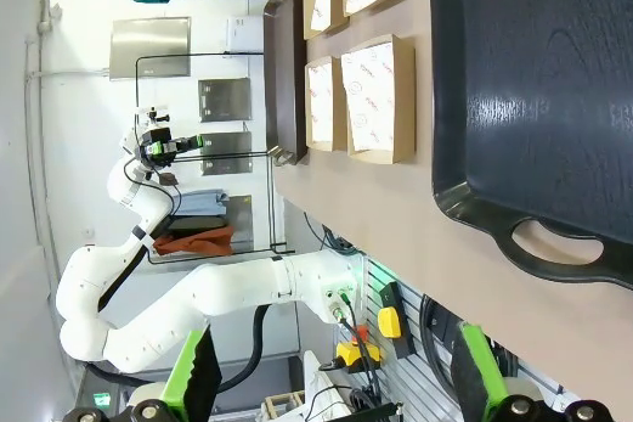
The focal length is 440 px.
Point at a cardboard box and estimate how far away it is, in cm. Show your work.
Position in the image: (332, 94)
Opposite edges: (324, 57), (327, 150)
Span in pixels = √((327 − 324)² + (150 − 57)²) = 93 px
True span ≈ 14.9 cm
Distance = focal length × true span / span in pixels = 440 × 14.9 / 93 = 70.5 cm
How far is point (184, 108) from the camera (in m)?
4.167
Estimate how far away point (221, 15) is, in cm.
414.6
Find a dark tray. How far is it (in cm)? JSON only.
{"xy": [572, 100], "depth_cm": 26.3}
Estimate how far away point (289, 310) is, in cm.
456.9
